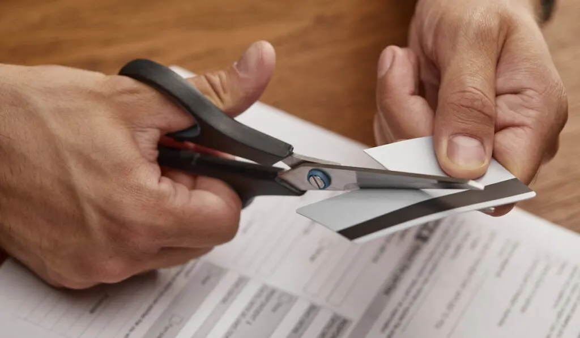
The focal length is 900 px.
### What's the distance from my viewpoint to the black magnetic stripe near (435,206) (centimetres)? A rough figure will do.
34 centimetres, roughly.

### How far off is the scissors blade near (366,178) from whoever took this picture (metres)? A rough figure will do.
Its depth is about 0.35 metres.

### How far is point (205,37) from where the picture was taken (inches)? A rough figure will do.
That's 20 inches.

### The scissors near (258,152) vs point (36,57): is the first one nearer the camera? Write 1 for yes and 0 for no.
1

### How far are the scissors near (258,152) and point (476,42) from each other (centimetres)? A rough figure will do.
~11 centimetres

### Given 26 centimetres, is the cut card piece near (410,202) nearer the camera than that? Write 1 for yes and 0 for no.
0

